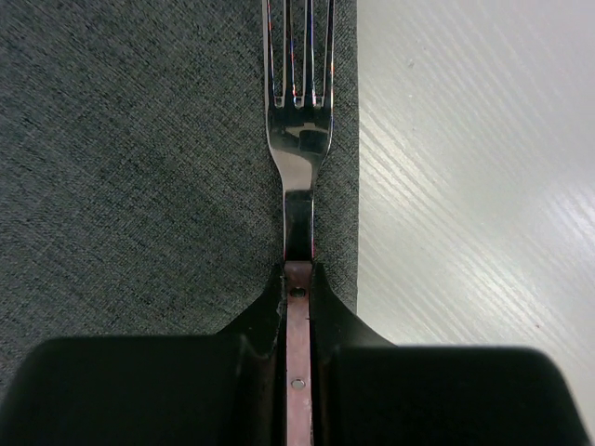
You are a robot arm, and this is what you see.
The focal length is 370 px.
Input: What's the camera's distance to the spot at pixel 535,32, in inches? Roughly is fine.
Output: It's about 6 in away.
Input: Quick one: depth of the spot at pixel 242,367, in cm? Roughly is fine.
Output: The spot at pixel 242,367 sits about 4 cm away.
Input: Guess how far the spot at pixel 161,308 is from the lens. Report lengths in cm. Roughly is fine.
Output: Estimated at 14 cm.
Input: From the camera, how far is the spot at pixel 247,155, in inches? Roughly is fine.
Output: It's about 5 in away.
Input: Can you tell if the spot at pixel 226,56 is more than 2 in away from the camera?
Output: yes
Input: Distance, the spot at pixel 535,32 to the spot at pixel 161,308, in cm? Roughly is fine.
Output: It's about 19 cm.
